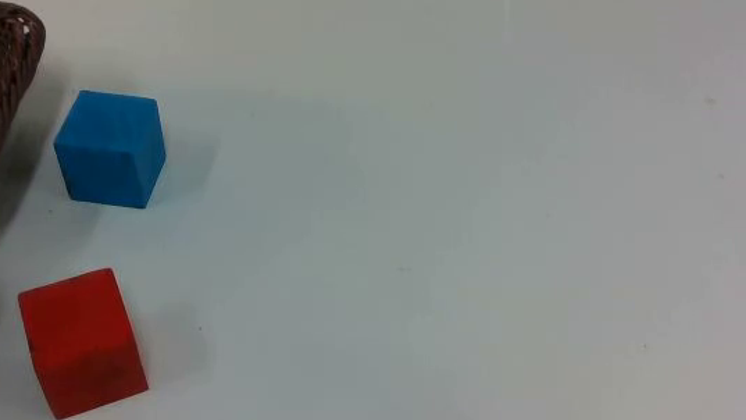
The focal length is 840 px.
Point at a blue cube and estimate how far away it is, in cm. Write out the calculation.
Pixel: (109, 142)
Edges: (54, 142), (165, 155)
Size in the image = √((165 - 54)² + (155 - 142)²) = 112 px
True size ≈ 7.2 cm
Distance = focal length × true size / size in the image = 840 × 7.2 / 112 = 54.0 cm
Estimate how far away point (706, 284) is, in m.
0.479
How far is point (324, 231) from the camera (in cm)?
50.9
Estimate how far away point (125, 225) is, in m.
0.515
